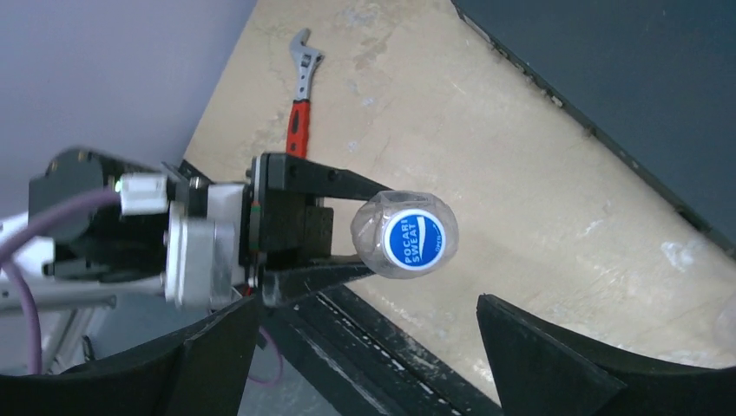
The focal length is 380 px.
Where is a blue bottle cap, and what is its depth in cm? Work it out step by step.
Position in the image: (415, 242)
Endpoints: (383, 239), (445, 239)
Apparent size = 445 - 383 = 62 px
True size ≈ 3.0 cm
Depth = focal length * true size / apparent size = 380 * 3.0 / 62 = 18.4 cm
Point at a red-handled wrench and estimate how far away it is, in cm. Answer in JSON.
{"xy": [305, 55], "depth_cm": 61.6}
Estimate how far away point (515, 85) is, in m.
0.473
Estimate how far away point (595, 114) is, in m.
0.391
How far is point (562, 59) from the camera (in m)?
0.412
